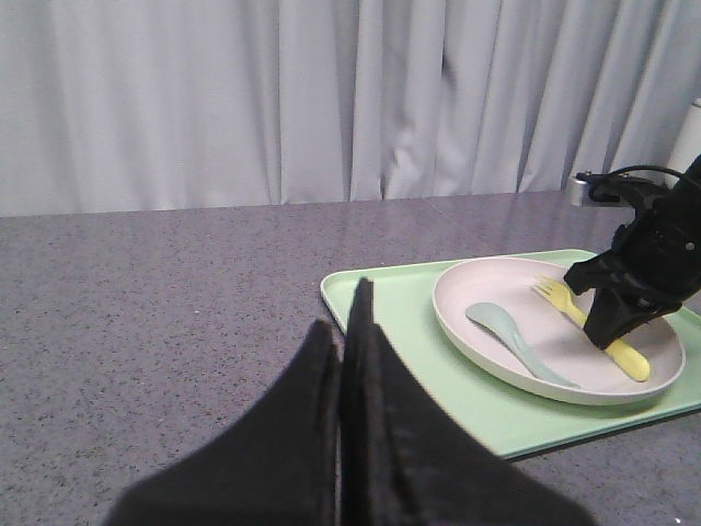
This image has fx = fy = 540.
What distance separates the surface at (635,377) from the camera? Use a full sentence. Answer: The surface at (635,377) appears at a camera distance of 0.466 m.
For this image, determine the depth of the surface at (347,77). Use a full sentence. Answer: The distance from the camera to the surface at (347,77) is 0.742 m.
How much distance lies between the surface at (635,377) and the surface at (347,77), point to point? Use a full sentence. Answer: The segment joining the surface at (635,377) and the surface at (347,77) has a length of 0.505 m.
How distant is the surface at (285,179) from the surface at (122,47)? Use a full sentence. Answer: The actual distance between the surface at (122,47) and the surface at (285,179) is close to 0.258 m.
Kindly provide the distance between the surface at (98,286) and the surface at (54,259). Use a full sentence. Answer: The Euclidean distance from the surface at (98,286) to the surface at (54,259) measures 0.083 m.
